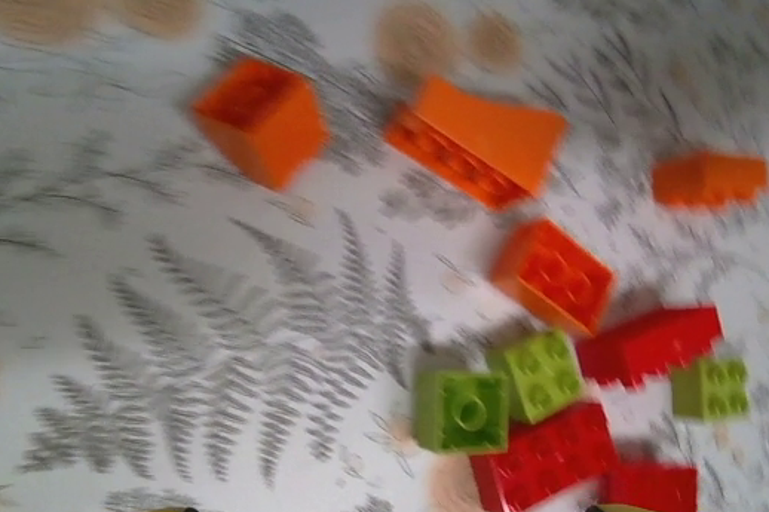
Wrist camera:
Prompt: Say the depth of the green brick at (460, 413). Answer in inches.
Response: About 9.2in

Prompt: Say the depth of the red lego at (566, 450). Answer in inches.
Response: About 9.9in

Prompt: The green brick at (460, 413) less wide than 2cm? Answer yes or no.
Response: No

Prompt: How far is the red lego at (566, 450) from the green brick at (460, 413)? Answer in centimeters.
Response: About 5.5cm

